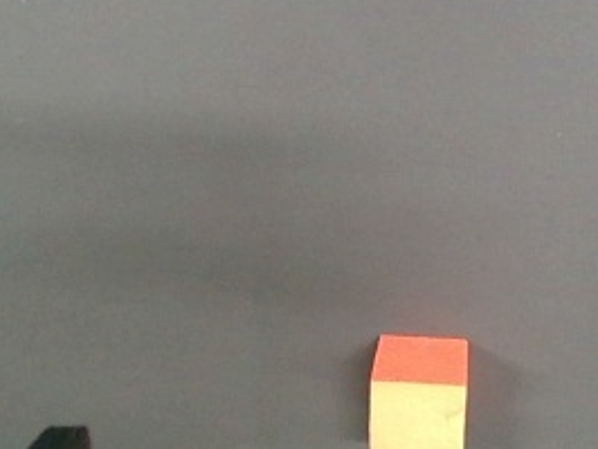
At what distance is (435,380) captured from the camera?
54.7 cm

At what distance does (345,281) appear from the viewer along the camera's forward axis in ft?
1.941

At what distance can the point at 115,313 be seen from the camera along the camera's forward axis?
0.634m

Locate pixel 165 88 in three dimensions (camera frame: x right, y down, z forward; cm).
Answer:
(-8.5, -8.8, 56.8)

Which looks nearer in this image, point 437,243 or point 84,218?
point 437,243

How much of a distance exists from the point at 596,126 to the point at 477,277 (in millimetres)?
126

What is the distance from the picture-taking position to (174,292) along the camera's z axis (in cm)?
62.0

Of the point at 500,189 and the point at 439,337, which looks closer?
the point at 500,189

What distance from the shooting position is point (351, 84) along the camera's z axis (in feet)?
1.782

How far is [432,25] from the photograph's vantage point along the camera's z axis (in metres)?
0.520

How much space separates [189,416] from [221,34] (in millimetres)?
279

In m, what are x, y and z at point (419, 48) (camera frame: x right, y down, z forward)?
(0.074, -0.109, 0.527)

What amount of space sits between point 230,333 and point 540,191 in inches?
9.27

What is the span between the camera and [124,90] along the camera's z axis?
57.4 cm

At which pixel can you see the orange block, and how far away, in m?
(423, 400), 0.545 m

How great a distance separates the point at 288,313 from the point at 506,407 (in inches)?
6.46

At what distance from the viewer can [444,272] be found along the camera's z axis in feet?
1.890

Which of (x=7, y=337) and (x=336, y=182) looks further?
(x=7, y=337)
